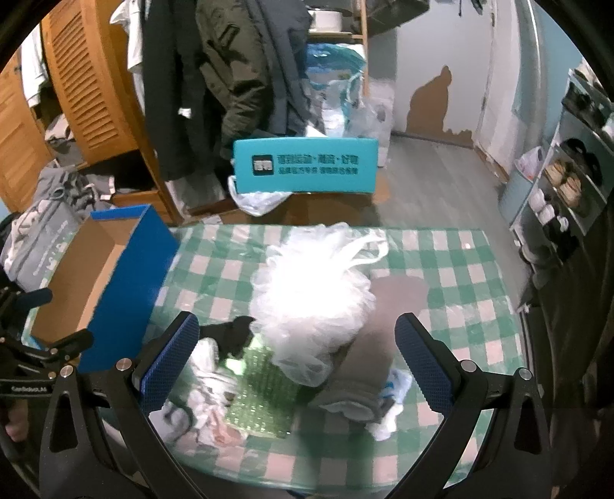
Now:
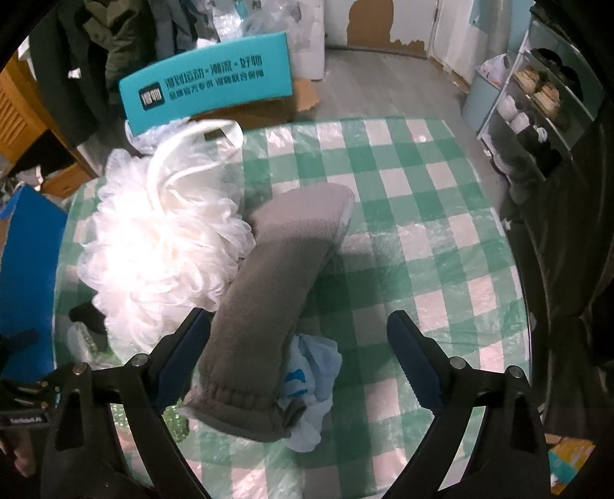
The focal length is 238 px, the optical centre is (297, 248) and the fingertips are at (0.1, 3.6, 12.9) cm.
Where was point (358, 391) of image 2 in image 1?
[413, 407]
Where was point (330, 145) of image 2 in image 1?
[409, 247]
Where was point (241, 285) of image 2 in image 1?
[374, 328]
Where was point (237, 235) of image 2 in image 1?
[370, 301]
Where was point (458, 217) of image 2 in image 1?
[484, 302]
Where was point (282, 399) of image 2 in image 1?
[380, 399]
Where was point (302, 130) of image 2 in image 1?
[392, 233]
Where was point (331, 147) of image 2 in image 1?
[410, 249]
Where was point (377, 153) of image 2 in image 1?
[438, 255]
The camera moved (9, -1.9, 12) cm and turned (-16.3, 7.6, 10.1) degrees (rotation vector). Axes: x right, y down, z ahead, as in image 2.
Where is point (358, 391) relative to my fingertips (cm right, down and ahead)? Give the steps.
Same point in image 1: (413, 407)
Lens distortion: too large to triangulate
Estimated depth ≈ 17.1 cm
Right of the camera ≈ 5.3 cm
Down from the camera ≈ 12.2 cm
Offset = (right, down, depth) − fingertips = (5.3, 12.2, 17.1) − (0.1, 3.6, 12.9) = (5.2, 8.6, 4.2) cm
Would closing now pinch that exact spot? no
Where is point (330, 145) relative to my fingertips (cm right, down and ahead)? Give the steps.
Same point in image 1: (409, 247)
Lens distortion: too large to triangulate
Estimated depth ≈ 25.3 cm
Right of the camera ≈ 3.9 cm
Down from the camera ≈ -11.9 cm
Offset = (right, down, depth) − fingertips = (3.9, -11.9, 25.3) − (0.1, 3.6, 12.9) = (3.8, -15.5, 12.4) cm
Would closing now pinch that exact spot? no
